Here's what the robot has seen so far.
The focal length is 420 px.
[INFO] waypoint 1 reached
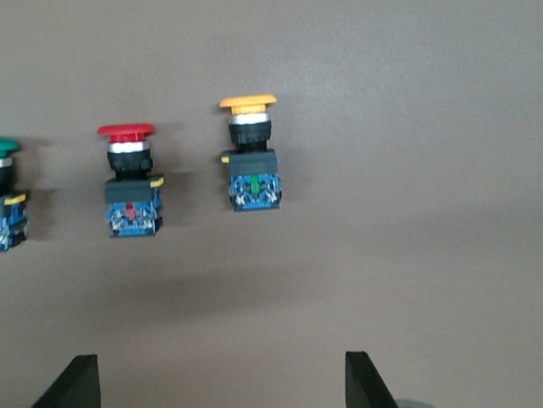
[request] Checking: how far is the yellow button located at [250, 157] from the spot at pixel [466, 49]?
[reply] 7 inches.
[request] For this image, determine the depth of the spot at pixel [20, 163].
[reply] 12 inches.
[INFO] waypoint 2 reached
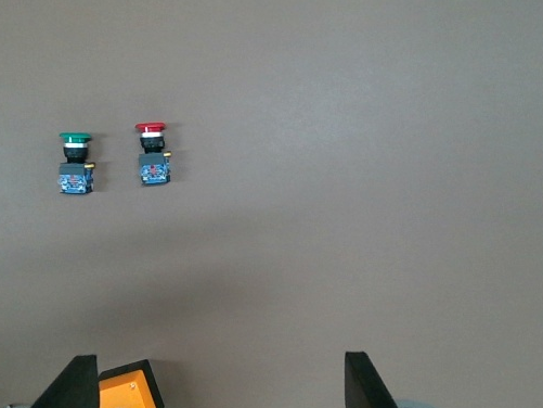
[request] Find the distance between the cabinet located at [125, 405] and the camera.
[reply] 20 inches.
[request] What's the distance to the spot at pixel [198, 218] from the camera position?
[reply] 22 inches.
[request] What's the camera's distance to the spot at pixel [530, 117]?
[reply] 22 inches.
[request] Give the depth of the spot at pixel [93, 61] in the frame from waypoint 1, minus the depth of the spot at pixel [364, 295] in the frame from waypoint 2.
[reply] -11 inches.
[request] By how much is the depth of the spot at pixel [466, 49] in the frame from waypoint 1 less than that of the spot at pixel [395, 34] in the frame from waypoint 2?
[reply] 10 inches.
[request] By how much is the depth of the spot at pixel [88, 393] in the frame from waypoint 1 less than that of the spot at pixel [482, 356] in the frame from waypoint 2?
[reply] 18 inches.
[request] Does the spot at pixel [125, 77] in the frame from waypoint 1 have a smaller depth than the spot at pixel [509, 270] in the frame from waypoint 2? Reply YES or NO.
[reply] YES.
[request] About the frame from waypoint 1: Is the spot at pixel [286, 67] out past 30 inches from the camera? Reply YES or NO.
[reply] NO.
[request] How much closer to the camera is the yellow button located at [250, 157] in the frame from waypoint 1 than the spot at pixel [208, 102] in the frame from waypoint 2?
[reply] 10 inches.
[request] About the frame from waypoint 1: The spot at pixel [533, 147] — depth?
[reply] 13 inches.
